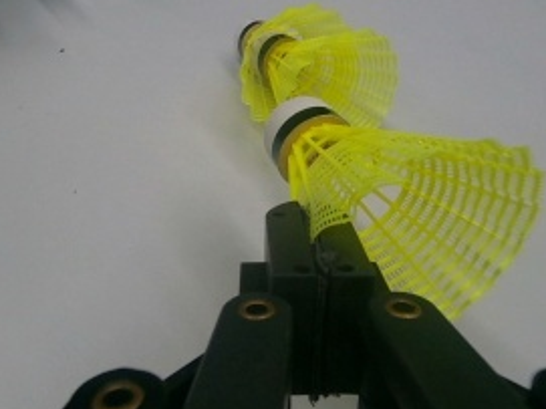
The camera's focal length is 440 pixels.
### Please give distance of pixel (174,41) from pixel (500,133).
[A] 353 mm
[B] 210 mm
[B]

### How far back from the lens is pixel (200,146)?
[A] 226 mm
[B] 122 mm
[A]

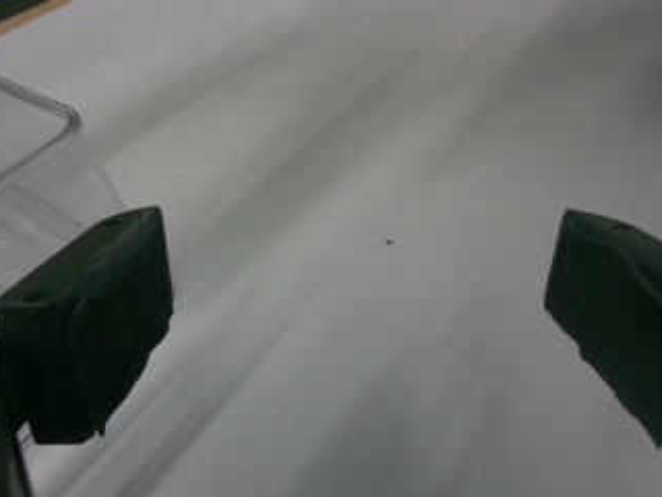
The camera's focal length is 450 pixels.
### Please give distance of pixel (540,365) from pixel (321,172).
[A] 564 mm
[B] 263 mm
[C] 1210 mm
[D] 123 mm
[D]

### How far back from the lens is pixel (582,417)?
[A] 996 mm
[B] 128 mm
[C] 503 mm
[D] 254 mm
[B]

